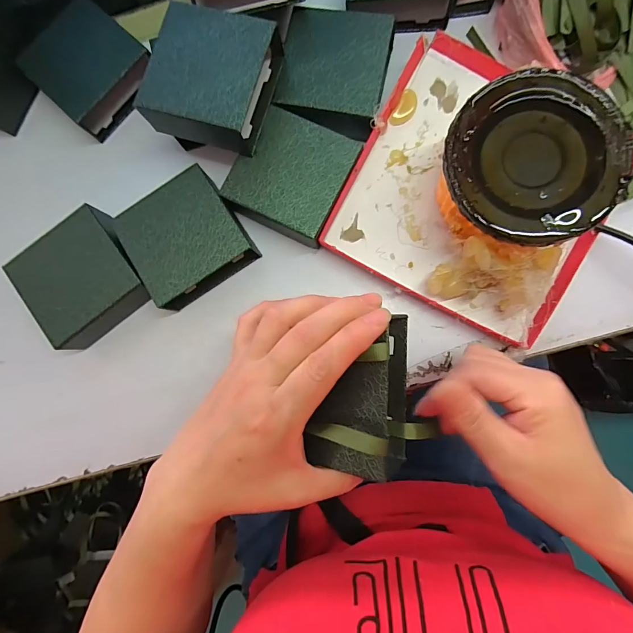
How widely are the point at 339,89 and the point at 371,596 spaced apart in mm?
363

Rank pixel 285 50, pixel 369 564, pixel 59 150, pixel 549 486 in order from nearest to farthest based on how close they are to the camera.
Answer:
pixel 549 486 → pixel 369 564 → pixel 285 50 → pixel 59 150

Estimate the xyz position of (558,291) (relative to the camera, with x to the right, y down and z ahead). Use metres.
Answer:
(0.195, -0.021, 0.290)

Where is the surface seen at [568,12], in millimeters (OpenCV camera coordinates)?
(208, -252, 290)

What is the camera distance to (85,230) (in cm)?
30.9

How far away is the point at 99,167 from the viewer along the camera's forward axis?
37.2cm

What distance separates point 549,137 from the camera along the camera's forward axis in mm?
239

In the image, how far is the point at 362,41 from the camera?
301mm

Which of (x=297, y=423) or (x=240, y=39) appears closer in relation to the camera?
(x=297, y=423)

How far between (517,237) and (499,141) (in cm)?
6.9

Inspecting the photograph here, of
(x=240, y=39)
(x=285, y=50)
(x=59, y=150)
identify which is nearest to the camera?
(x=240, y=39)

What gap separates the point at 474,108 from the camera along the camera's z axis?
9.42 inches

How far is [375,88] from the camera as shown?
29.6 centimetres

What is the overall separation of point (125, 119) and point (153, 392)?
0.27 metres

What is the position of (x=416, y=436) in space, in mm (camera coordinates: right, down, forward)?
(65, 77, 237)

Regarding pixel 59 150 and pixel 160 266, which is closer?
pixel 160 266

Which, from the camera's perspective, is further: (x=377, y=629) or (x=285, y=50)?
(x=285, y=50)

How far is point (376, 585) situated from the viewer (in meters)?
0.22

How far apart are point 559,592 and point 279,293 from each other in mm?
274

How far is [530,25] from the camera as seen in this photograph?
0.953 ft

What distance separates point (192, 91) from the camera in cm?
27.3

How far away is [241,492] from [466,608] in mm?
138

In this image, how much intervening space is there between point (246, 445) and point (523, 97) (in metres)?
0.28
